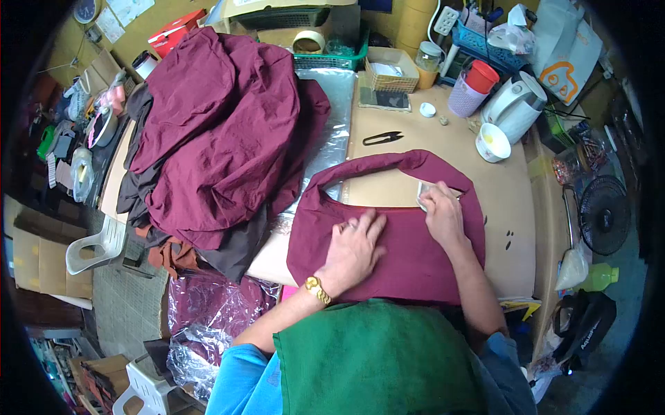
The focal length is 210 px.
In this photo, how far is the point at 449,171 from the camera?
0.397 meters

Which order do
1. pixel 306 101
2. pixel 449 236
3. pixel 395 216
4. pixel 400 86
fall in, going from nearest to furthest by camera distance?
pixel 449 236 < pixel 306 101 < pixel 395 216 < pixel 400 86

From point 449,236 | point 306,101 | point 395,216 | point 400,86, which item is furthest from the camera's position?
point 400,86

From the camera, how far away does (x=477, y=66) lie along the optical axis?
330 millimetres

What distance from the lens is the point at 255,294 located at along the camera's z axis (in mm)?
500

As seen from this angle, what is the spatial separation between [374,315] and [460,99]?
1.774 ft

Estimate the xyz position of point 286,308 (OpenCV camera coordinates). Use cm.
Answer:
(-6.8, 15.6, 30.9)

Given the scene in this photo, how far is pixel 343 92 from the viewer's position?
474 mm

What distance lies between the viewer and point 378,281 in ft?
1.218

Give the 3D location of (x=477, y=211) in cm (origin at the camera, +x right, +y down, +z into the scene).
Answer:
(30.2, 0.1, 36.0)

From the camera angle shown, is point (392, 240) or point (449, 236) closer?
point (449, 236)

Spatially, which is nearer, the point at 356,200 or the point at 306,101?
the point at 306,101

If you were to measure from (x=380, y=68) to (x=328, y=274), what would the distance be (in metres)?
0.564

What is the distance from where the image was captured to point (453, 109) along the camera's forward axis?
18.32 inches

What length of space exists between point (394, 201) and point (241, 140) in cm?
30.8

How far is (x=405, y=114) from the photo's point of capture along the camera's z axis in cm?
47.9

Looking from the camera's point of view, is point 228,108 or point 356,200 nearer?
point 228,108

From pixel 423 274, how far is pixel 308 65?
60.4cm

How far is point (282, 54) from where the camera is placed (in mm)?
303

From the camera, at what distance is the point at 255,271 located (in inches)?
15.77

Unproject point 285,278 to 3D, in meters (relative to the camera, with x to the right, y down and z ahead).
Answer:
(-0.083, 0.128, 0.386)

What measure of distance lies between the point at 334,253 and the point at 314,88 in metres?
0.317

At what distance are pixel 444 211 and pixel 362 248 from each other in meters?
0.152
